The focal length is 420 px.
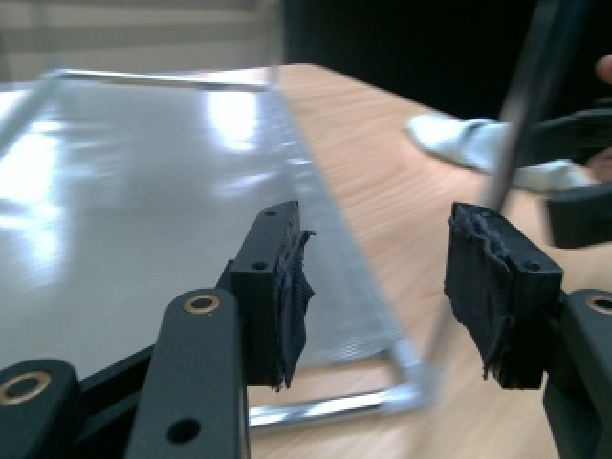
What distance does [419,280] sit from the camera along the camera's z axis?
268 mm

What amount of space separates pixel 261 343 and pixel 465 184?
0.364 meters

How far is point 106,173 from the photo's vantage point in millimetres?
340

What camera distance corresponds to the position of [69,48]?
1.437 metres

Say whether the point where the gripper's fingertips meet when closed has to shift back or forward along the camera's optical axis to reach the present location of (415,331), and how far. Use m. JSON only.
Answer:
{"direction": "forward", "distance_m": 0.119}

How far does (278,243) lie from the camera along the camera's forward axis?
3.39 inches

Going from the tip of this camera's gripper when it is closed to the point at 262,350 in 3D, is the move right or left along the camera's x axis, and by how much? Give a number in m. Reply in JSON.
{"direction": "left", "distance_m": 0.026}

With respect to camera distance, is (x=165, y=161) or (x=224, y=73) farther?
(x=224, y=73)

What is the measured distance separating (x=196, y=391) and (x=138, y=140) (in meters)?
0.381

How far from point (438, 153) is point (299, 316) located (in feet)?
1.296

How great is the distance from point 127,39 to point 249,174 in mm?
1460

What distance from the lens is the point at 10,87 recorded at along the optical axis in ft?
4.547

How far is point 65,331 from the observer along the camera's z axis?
209 millimetres

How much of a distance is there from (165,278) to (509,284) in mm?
210

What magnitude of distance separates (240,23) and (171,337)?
1.945 m

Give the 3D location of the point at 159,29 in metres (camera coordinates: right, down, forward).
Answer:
(-0.545, -0.749, 1.589)

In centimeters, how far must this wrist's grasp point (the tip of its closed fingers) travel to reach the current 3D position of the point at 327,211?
21.6

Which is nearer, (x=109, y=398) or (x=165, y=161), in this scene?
(x=109, y=398)

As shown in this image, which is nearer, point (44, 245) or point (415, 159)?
point (44, 245)

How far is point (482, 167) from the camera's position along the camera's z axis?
1.378 feet

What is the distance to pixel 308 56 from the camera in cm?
160.1

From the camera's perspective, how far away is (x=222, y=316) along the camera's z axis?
0.070 meters

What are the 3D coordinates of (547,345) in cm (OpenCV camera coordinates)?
(4.5, 2.1, 7.3)

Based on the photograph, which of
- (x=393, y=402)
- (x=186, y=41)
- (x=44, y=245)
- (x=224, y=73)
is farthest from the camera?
(x=186, y=41)

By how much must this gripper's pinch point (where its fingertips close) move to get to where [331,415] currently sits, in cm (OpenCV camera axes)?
(-0.6, 8.1, 7.3)

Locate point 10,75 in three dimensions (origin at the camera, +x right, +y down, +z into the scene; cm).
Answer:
(-93.1, -48.7, 137.2)

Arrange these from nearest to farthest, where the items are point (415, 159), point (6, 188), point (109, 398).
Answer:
point (109, 398)
point (6, 188)
point (415, 159)
